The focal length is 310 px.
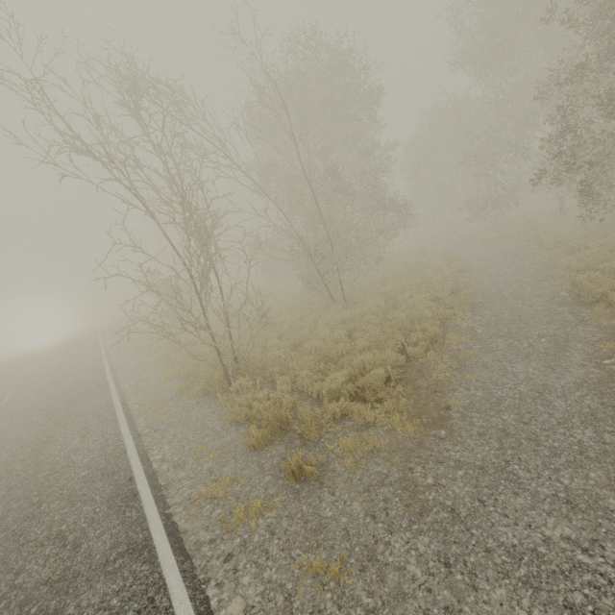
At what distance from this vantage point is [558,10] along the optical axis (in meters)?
16.0

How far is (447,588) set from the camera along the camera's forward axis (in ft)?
10.5

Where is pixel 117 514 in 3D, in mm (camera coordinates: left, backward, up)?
(3153, -5109, -3441)

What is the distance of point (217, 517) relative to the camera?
4.78m

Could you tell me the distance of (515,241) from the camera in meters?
19.0

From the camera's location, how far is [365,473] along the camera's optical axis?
4.87 meters

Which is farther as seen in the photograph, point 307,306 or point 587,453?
point 307,306

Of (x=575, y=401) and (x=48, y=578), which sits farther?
(x=575, y=401)

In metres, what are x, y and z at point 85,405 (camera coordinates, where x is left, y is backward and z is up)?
(7.31, -10.10, -3.20)

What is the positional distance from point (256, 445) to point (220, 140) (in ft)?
35.8

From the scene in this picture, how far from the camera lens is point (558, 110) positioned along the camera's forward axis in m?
11.2

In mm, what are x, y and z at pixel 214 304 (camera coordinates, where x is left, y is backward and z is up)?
(6526, -21641, 237)

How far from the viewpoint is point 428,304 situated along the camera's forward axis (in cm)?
1122

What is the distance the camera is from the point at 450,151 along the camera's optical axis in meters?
27.5

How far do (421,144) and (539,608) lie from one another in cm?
3357

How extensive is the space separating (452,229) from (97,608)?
30.3m

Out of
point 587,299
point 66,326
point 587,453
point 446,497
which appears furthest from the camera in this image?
point 66,326

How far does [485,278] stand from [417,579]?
12.9 meters

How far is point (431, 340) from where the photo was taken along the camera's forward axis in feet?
29.5

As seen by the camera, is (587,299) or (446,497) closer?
(446,497)

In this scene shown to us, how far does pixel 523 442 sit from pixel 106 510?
276 inches

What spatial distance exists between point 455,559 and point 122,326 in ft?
89.9

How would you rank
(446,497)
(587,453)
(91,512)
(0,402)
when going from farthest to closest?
(0,402) → (91,512) → (587,453) → (446,497)
